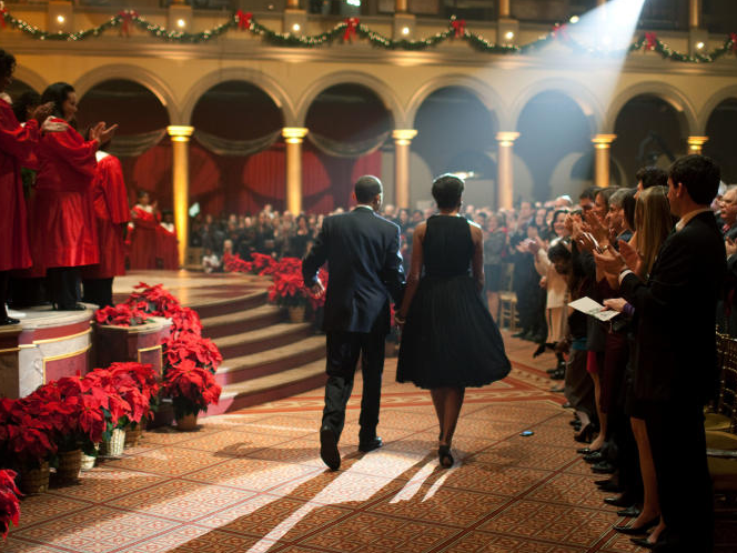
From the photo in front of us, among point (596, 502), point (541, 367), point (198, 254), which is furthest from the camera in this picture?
point (198, 254)

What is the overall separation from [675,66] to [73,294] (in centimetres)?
1767

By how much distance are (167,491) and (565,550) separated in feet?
7.35

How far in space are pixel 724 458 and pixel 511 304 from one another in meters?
9.24

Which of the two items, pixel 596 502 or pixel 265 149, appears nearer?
pixel 596 502

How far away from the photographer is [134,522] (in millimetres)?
4498

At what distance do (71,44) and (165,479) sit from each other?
49.1ft

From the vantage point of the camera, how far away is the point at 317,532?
435cm

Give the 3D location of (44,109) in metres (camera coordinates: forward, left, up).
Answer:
(5.98, 2.16, 1.12)

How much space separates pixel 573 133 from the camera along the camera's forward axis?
23874 mm

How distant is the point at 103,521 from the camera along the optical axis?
4515 mm

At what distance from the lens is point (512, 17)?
67.6 ft

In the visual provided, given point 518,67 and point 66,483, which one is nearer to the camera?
point 66,483

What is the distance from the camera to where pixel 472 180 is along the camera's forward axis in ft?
77.1

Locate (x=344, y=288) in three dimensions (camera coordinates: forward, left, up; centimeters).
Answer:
(559, 15, -7)

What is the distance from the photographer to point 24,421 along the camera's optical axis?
460 cm

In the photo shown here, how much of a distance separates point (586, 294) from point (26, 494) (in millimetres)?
3463

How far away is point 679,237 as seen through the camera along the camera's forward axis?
141 inches

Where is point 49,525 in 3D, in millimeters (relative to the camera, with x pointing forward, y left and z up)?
(4443, 1597, -1247)

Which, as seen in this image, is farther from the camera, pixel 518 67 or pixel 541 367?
pixel 518 67

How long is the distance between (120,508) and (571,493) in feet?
8.10

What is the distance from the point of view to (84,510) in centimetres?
470

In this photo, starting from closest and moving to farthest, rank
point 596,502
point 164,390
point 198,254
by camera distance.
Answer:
point 596,502 < point 164,390 < point 198,254
